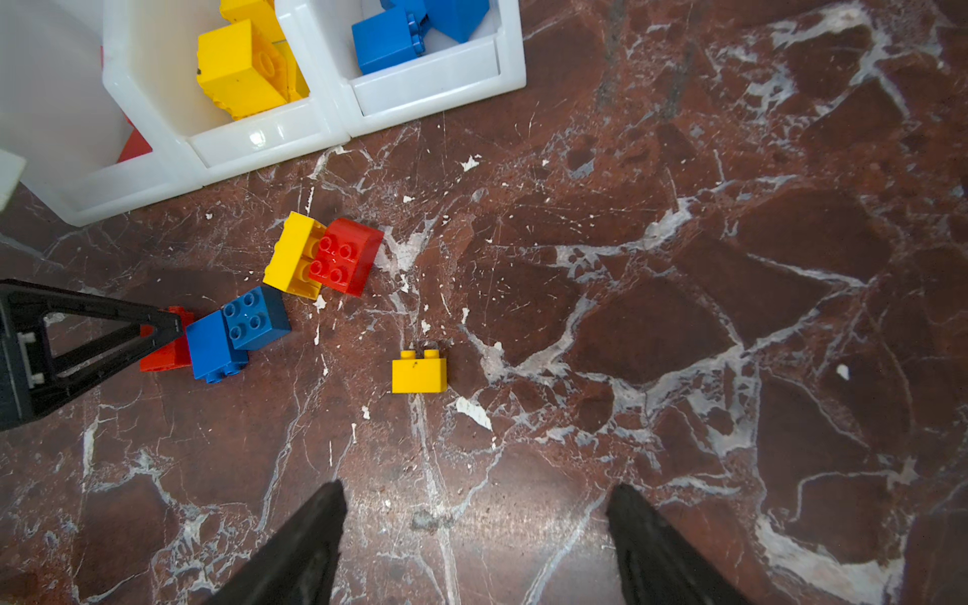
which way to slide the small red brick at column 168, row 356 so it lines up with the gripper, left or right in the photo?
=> right
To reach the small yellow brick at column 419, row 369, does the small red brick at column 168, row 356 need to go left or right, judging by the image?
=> right
